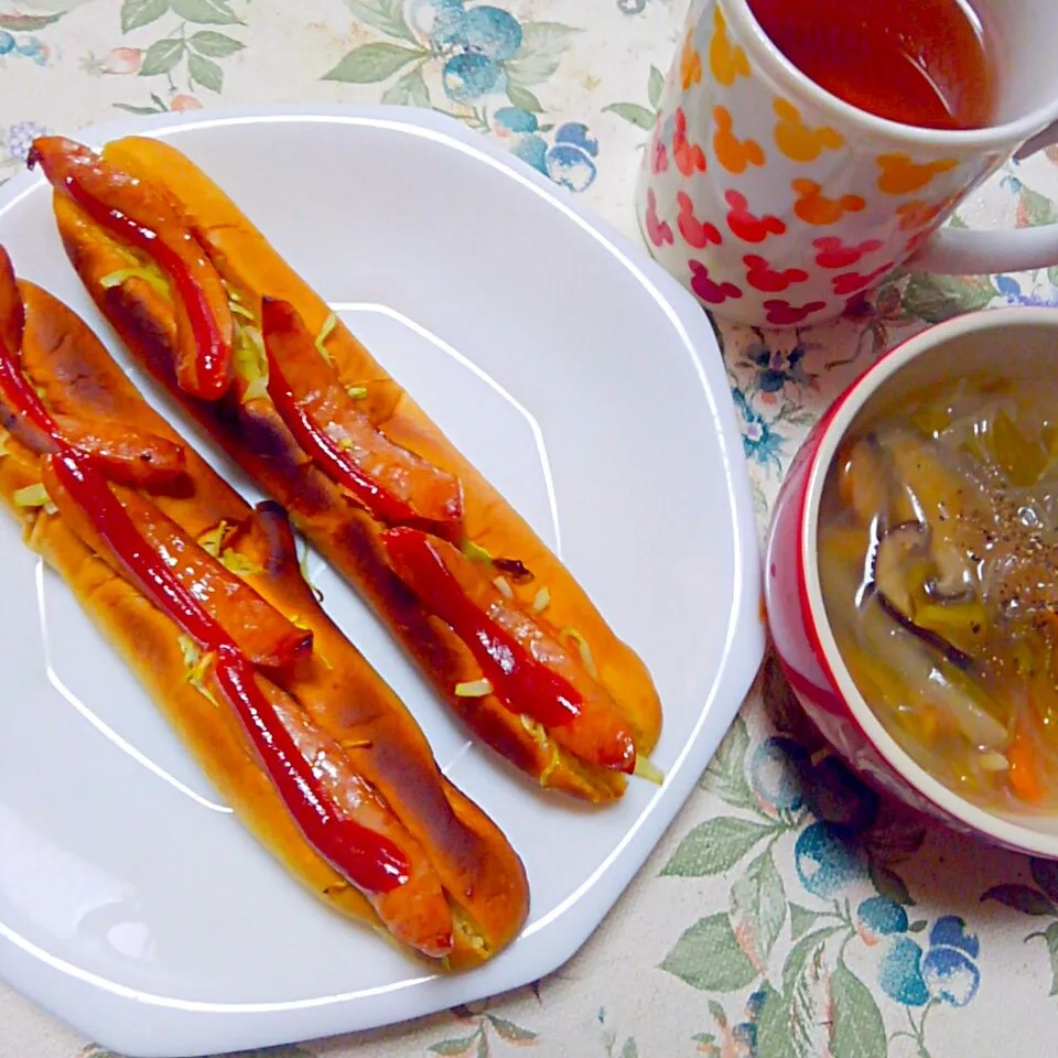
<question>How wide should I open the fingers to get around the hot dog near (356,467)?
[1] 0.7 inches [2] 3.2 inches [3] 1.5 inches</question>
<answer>[3] 1.5 inches</answer>
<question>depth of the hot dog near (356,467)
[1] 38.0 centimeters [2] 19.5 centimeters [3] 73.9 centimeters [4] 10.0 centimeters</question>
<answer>[1] 38.0 centimeters</answer>
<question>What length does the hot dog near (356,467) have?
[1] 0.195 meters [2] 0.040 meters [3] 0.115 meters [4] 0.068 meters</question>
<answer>[1] 0.195 meters</answer>
